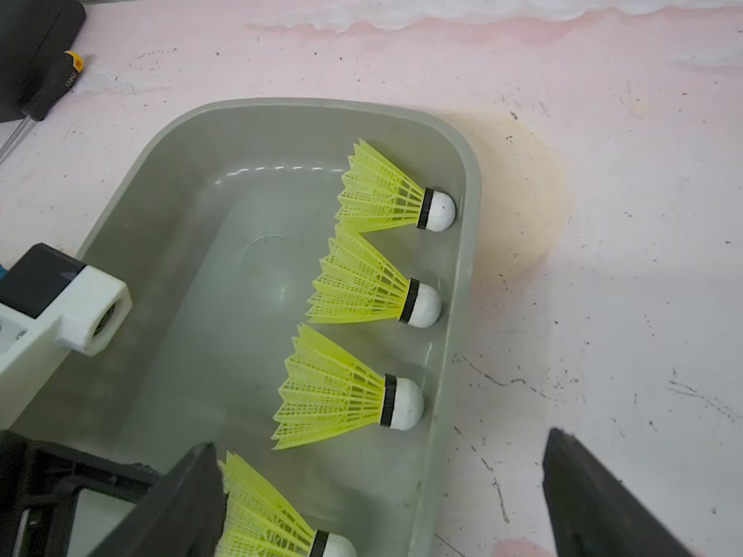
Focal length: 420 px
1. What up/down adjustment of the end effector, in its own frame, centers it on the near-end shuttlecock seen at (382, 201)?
Down: 25 millimeters.
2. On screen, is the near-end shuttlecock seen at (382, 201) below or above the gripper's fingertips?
Above.
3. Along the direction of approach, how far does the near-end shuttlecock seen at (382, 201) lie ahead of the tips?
193 millimeters.
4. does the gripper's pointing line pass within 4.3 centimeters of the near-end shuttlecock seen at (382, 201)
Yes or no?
Yes.
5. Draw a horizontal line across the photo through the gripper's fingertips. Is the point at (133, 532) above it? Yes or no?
No.
